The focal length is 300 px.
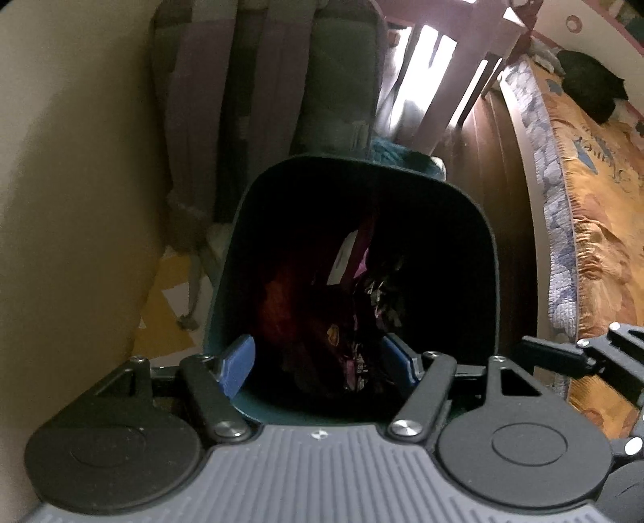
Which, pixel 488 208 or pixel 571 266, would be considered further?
pixel 488 208

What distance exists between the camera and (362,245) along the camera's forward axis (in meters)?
0.303

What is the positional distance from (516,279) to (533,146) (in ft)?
1.684

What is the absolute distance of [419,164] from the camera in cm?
60.9

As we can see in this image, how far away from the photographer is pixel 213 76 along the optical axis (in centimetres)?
26.6

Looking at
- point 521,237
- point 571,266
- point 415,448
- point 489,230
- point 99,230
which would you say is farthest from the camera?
point 521,237

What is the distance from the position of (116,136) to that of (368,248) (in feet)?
1.153

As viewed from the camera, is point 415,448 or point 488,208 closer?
point 415,448

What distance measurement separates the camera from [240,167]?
391mm

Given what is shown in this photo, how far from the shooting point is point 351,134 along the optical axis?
364 millimetres

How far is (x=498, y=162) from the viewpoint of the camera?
114.3 centimetres

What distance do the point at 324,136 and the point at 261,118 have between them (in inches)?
3.38

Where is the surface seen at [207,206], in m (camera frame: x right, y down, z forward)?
(-0.165, -0.092, 0.424)

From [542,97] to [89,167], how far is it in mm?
1366

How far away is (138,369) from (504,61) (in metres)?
1.721

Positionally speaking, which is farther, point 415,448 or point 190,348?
point 190,348

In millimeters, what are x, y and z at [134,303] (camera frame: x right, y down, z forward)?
(-316, 61, 449)

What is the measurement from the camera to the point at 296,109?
30.7 cm

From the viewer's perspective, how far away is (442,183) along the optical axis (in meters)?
0.248

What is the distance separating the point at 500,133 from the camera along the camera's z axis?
1200 millimetres

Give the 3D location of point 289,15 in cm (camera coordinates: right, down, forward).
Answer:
(-2.9, -25.8, 22.7)

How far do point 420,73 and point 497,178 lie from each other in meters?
0.735

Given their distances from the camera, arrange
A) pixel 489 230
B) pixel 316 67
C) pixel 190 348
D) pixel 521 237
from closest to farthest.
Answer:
pixel 489 230
pixel 316 67
pixel 190 348
pixel 521 237
